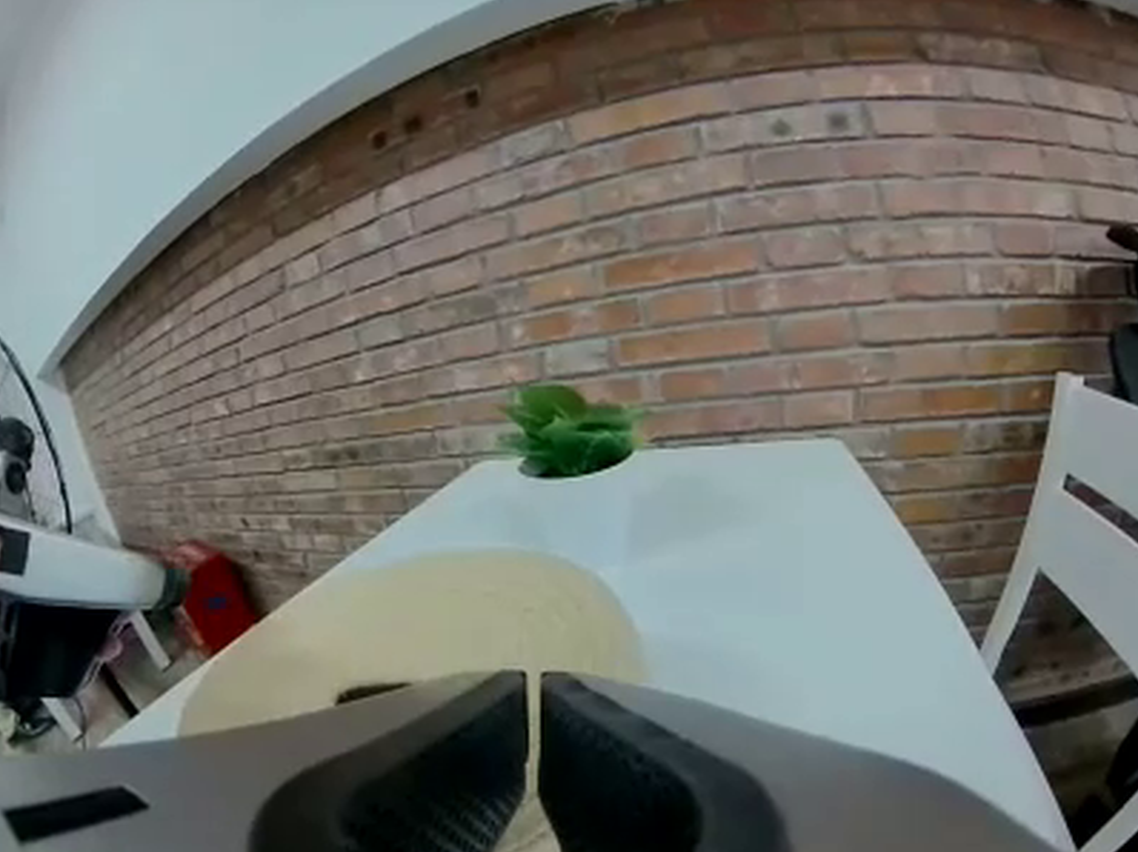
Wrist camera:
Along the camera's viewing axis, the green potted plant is 35.8 cm out.
